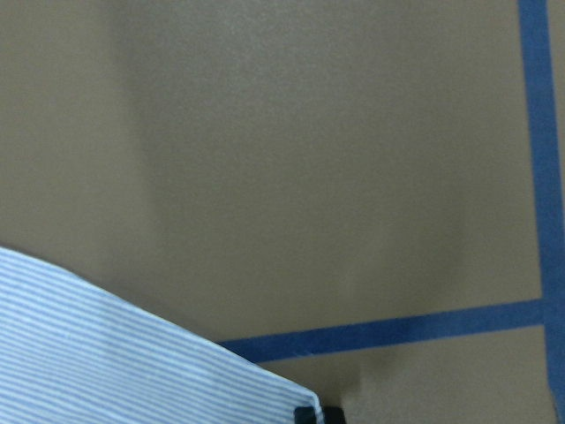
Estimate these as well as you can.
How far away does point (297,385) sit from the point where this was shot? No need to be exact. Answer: approximately 15 centimeters
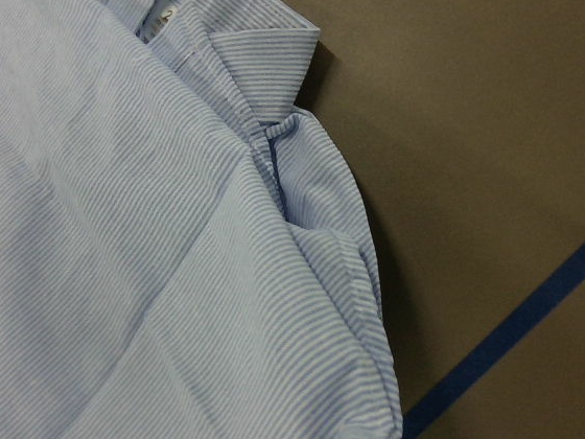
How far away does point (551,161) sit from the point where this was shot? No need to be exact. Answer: approximately 20 centimeters
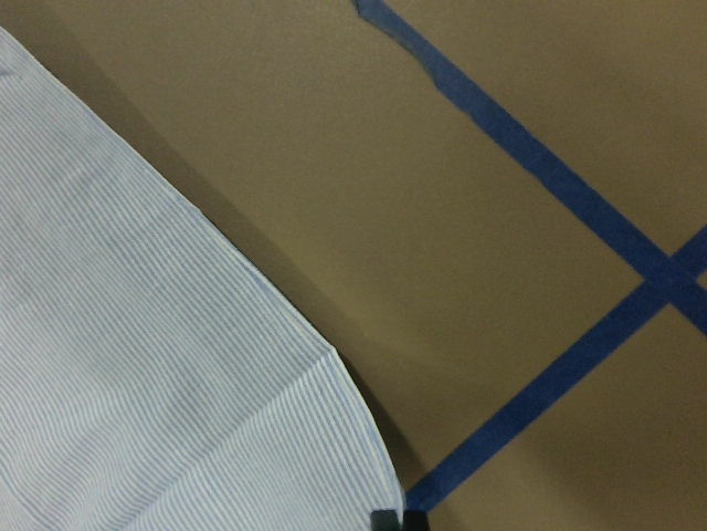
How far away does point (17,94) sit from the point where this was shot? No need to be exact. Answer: approximately 23 centimeters
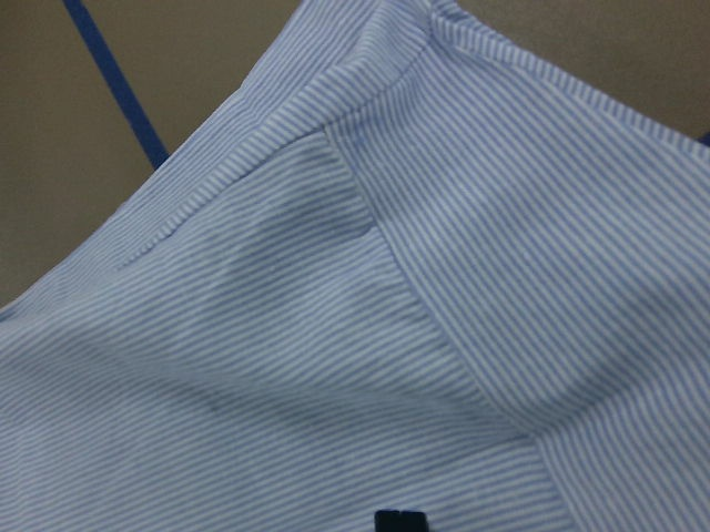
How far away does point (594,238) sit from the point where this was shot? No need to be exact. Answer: approximately 16 centimeters
